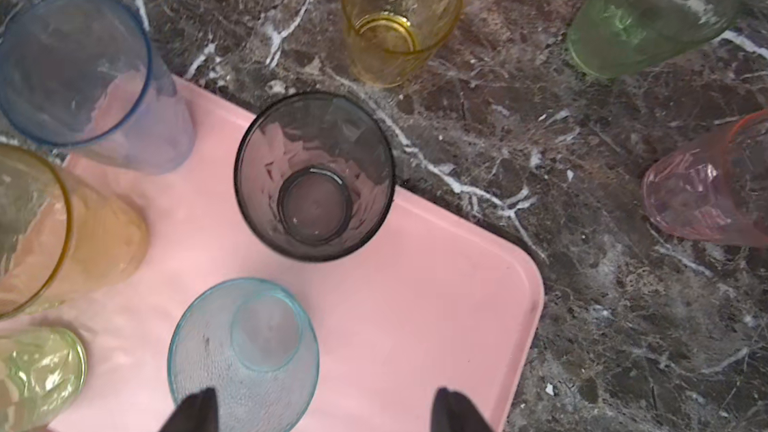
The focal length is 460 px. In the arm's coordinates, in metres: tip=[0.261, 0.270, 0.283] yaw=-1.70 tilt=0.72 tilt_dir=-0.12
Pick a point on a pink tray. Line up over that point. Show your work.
Pink tray: pixel (424, 309)
Where the gripper would land: (317, 337)
Offset right in the picture ≈ 0.082 m
Offset up in the picture ≈ 0.008 m
Picture right, in the arm's axes = (cos(yaw), sin(yaw)) = (cos(-1.70), sin(-1.70)) = (-0.129, -0.992)
Picture up, in the arm's axes = (-sin(yaw), cos(yaw)) = (0.992, -0.129)
Move = offset right × picture right + offset up × picture up = 0.082 × (-0.129, -0.992) + 0.008 × (0.992, -0.129) = (-0.003, -0.082) m
New position = tip + move = (0.261, 0.270) + (-0.003, -0.082) = (0.258, 0.188) m
Distance to move = √((-0.003)² + (-0.082)²) = 0.082 m
Lined up before the move (within 0.02 m)? 0.082 ≥ 0.02, so no
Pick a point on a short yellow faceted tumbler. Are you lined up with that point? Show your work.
Short yellow faceted tumbler: pixel (69, 238)
Where the gripper would land: (317, 337)
Offset right in the picture ≈ -0.122 m
Offset up in the picture ≈ 0.046 m
Picture right, in the arm's axes = (cos(yaw), sin(yaw)) = (cos(-1.70), sin(-1.70)) = (-0.129, -0.992)
Picture up, in the arm's axes = (-sin(yaw), cos(yaw)) = (0.992, -0.129)
Move = offset right × picture right + offset up × picture up = -0.122 × (-0.129, -0.992) + 0.046 × (0.992, -0.129) = (0.061, 0.115) m
New position = tip + move = (0.261, 0.270) + (0.061, 0.115) = (0.322, 0.385) m
Distance to move = √(0.061² + 0.115²) = 0.130 m
Lined up (within 0.02 m)? 0.130 ≥ 0.02, so no
